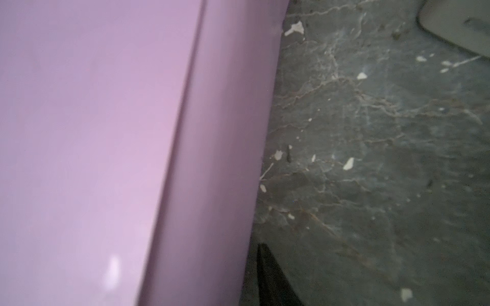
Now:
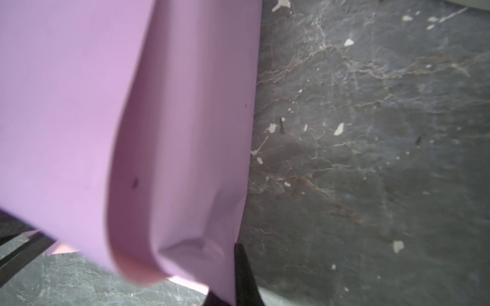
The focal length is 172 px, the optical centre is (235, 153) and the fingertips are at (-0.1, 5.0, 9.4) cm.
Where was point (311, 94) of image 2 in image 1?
[320, 124]
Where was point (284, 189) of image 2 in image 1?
[287, 221]
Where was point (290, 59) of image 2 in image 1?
[301, 86]
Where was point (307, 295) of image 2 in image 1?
out of view
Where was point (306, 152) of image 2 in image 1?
[312, 184]
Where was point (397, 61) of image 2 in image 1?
[411, 101]
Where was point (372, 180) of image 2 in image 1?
[381, 221]
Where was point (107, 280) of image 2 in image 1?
out of view
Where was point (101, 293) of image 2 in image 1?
out of view
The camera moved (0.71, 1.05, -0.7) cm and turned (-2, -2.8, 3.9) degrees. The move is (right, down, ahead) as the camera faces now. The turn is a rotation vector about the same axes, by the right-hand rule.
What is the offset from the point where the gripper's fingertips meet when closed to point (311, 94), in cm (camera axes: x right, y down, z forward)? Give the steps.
Match in image 1: (320, 124)
Lens distortion: small
Corrected for the turn = (320, 124) rotated by (2, 2.8, -3.9) degrees = (329, 111)
Parallax in x = 329 - 311 = 18 px
Pixels from centre = 329 - 235 = 94 px
Depth = (focal length * move right - pixels from centre * move ahead) / parallax = (172 * 0.71 - 94 * (-0.7)) / 18 = (122.12 - (-65.8)) / 18 = 187.92 / 18 = 10.4 cm
Right of the camera ≈ 4.6 cm
Down from the camera ≈ -3.3 cm
Offset = (right, down, depth) - fingertips = (4.6, -3.3, 10.4) - (-0.1, 5.0, 9.4) = (4.7, -8.3, 1.0) cm
Between the fingers? no
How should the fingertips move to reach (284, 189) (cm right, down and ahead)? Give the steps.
Match in image 1: (287, 221)
Lens distortion: small
Corrected for the turn = (287, 221) rotated by (2, 2.8, -3.9) degrees = (300, 211)
Parallax in y = 211 - 189 = 22 px
Pixels from centre = 211 - 153 = 58 px
Depth = (focal length * move down - pixels from centre * move ahead) / parallax = (172 * 1.05 - 58 * (-0.7)) / 22 = (180.6 - (-40.6)) / 22 = 221.2 / 22 = 10.1 cm
Right of the camera = (x - centre x) * depth / focal length = (284 - 235) * 10.1 / 172 = 2.9 cm
Down from the camera = (y - centre y) * depth / focal length = (189 - 153) * 10.1 / 172 = 2.1 cm
Offset = (right, down, depth) - fingertips = (2.9, 2.1, 10.1) - (-0.1, 5.0, 9.4) = (3.0, -2.9, 0.7) cm
Between the fingers? no
